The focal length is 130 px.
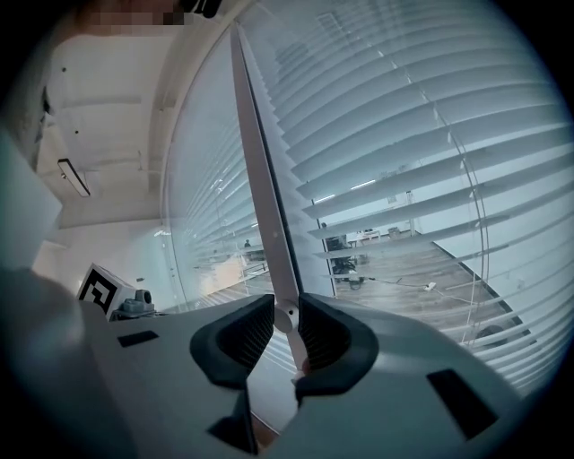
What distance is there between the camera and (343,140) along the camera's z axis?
12.1 centimetres

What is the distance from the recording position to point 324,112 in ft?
0.411

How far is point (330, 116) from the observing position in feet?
0.403

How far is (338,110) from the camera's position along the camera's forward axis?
0.116m

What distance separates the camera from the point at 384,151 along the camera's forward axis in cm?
10.1

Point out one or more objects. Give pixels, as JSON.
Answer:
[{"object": "tilt wand", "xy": [260, 180]}]

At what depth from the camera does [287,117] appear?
0.152m
